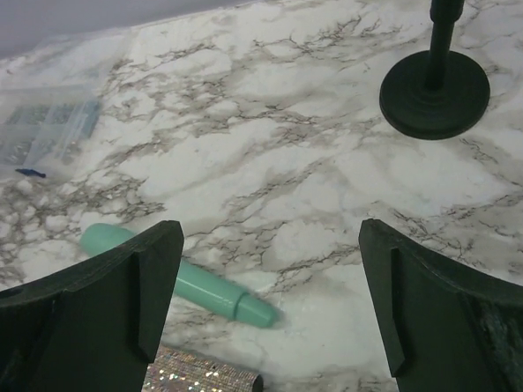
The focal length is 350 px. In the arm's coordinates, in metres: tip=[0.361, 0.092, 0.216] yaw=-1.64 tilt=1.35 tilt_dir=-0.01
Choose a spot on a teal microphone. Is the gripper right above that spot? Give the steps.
Teal microphone: at (212, 292)
Where the gripper would land: (337, 296)
Offset right in the image ≈ -0.113 m
Offset up in the image ≈ 0.004 m
Image right, in the arm's axes = (cos(yaw), sin(yaw)) = (cos(-1.64), sin(-1.64)) = (-0.069, -0.998)
Image up, in the arm's axes = (-sin(yaw), cos(yaw)) = (0.998, -0.069)
Move = offset right × image right + offset up × image up = -0.113 × (-0.069, -0.998) + 0.004 × (0.998, -0.069) = (0.012, 0.112) m
New position = tip + move = (0.361, 0.092) + (0.012, 0.112) = (0.373, 0.204) m
Distance to move = √(0.012² + 0.112²) = 0.113 m
Lined up (within 0.02 m)? 0.113 ≥ 0.02, so no
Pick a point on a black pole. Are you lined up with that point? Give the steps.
Black pole: at (436, 90)
Where the gripper would land: (337, 296)
Offset right in the image ≈ 0.123 m
Offset up in the image ≈ 0.197 m
Image right, in the arm's axes = (cos(yaw), sin(yaw)) = (cos(-1.64), sin(-1.64)) = (-0.069, -0.998)
Image up, in the arm's axes = (-sin(yaw), cos(yaw)) = (0.998, -0.069)
Move = offset right × image right + offset up × image up = 0.123 × (-0.069, -0.998) + 0.197 × (0.998, -0.069) = (0.188, -0.136) m
New position = tip + move = (0.361, 0.092) + (0.188, -0.136) = (0.549, -0.044) m
Distance to move = √(0.188² + (-0.136)²) = 0.232 m
Lined up (within 0.02 m)? 0.232 ≥ 0.02, so no
